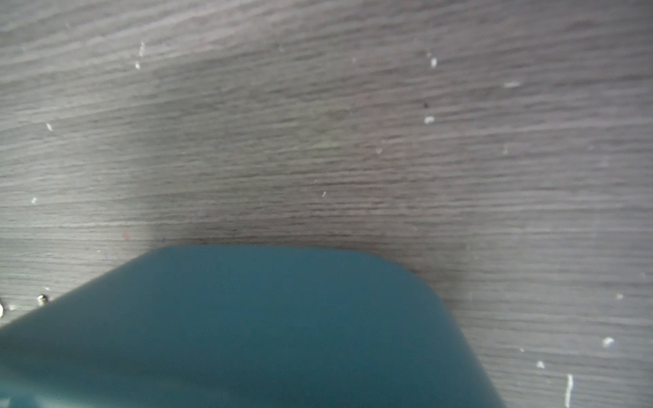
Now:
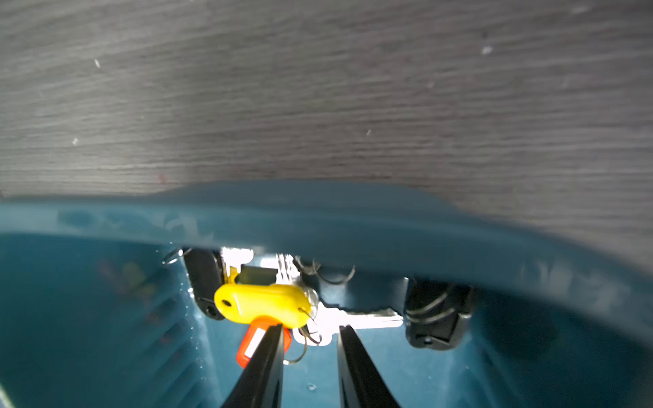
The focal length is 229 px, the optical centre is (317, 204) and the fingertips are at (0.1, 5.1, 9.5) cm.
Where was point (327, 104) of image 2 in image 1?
[281, 168]
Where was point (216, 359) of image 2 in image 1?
out of view
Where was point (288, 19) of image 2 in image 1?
[235, 88]
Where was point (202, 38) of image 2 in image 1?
[152, 105]
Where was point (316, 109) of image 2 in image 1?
[271, 172]
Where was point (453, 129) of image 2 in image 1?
[404, 191]
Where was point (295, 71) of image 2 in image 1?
[247, 137]
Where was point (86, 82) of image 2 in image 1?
[40, 145]
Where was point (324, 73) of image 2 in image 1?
[275, 139]
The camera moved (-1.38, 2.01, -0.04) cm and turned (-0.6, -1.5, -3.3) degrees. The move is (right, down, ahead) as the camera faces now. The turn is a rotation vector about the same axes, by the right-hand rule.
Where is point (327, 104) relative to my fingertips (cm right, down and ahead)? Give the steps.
Match in image 1: (281, 168)
Lens distortion: small
Without the rotation = (281, 168) rotated by (0.6, 1.5, 3.3) degrees = (289, 164)
Shift in y = 164 - 104 = 60 px
Pixels from centre = 164 - 204 = -40 px
Depth = (focal length * move down - pixels from centre * move ahead) / shift = (229 * 2.01 - (-40) * (-0.04)) / 60 = (460.29 - 1.6) / 60 = 458.69 / 60 = 7.6 cm
Right of the camera: about 0.3 cm
Down from the camera: about -3.1 cm
From the fingertips = (right, down, depth) - fingertips = (0.3, -3.1, 7.6) - (0.1, 5.1, 9.5) = (0.2, -8.2, -1.9) cm
Between the fingers? no
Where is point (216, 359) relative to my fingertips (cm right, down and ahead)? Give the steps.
Match in image 1: out of view, so can't triangulate
Depth: about 13.0 cm
Right of the camera: about -5.8 cm
Down from the camera: about 8.2 cm
From the fingertips = (right, down, depth) - fingertips = (-5.8, 8.2, 13.0) - (0.1, 5.1, 9.5) = (-5.9, 3.1, 3.5) cm
Between the fingers? no
